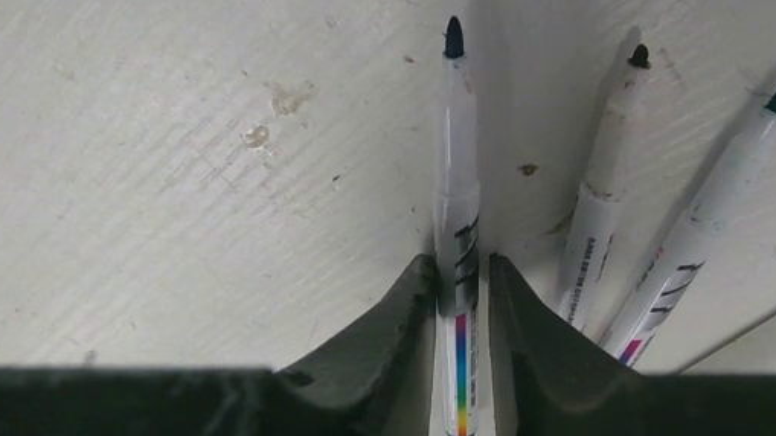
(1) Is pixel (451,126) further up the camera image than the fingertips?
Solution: Yes.
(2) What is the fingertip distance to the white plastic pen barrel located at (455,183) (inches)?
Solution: The white plastic pen barrel located at (455,183) lies roughly 1.2 in from the fingertips.
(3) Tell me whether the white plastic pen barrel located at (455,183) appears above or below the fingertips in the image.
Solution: In the image, the white plastic pen barrel located at (455,183) is above the fingertips.
